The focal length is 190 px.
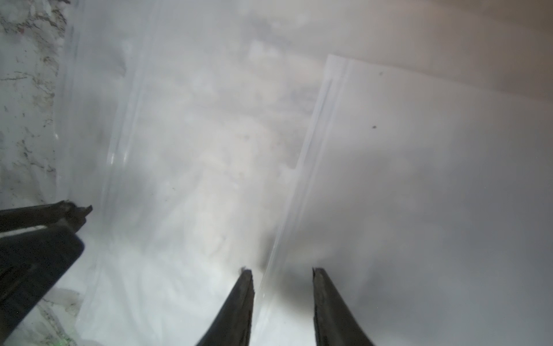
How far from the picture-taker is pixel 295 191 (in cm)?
9.7

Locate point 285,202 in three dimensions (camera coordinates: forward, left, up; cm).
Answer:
(9.9, -0.4, -1.5)

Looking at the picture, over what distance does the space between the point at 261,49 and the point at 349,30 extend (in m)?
0.041

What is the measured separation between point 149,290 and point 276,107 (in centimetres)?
13.8

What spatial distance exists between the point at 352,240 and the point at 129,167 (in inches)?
5.50

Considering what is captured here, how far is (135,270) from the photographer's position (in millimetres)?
131

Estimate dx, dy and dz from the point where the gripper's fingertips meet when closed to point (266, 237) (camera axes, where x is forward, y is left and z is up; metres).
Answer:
(0.008, 0.007, 0.018)

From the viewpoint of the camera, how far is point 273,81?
0.310ft

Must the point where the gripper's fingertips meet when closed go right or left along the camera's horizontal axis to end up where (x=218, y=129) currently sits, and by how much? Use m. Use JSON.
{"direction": "left", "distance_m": 0.033}

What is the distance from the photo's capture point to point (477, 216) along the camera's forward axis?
0.254 feet

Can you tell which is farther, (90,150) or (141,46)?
(90,150)

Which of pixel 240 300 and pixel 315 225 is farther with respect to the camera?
pixel 315 225

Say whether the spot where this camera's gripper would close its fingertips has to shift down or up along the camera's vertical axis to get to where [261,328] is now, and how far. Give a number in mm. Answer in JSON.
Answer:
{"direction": "down", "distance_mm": 32}

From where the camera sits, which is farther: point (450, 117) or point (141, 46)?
point (141, 46)

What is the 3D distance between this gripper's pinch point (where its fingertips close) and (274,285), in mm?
12

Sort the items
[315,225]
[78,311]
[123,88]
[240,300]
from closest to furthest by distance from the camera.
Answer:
[240,300], [315,225], [123,88], [78,311]

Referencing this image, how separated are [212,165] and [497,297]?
138 mm

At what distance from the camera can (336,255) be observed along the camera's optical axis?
0.309 ft

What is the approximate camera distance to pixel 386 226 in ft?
0.286

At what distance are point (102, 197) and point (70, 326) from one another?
115mm

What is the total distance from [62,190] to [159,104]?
113 millimetres

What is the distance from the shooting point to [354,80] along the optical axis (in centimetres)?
8.5

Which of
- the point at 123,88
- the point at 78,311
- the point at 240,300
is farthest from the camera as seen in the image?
the point at 78,311

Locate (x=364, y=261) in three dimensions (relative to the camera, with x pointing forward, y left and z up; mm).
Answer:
(91, -40, -39)

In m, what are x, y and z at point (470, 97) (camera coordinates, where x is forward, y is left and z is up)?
(0.075, -0.075, 0.027)

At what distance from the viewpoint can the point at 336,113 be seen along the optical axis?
8.8 centimetres

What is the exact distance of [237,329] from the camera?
0.066m
